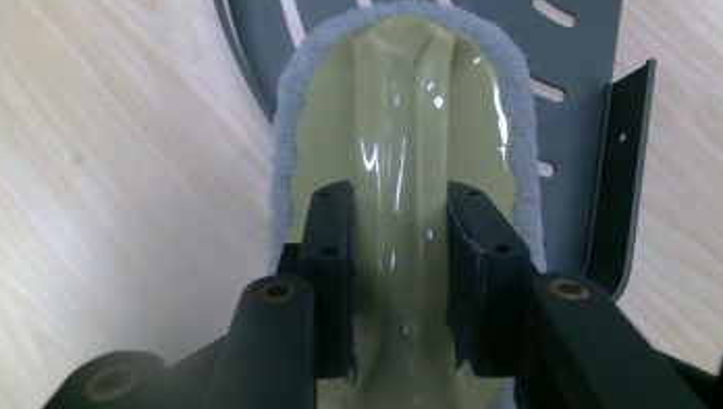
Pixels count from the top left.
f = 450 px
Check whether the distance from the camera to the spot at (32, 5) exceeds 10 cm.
yes
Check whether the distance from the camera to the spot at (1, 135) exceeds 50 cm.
no
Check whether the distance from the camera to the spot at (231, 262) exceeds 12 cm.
yes
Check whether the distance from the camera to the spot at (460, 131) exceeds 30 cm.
no
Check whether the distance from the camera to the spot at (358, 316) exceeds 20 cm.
no
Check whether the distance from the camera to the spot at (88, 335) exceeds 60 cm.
no
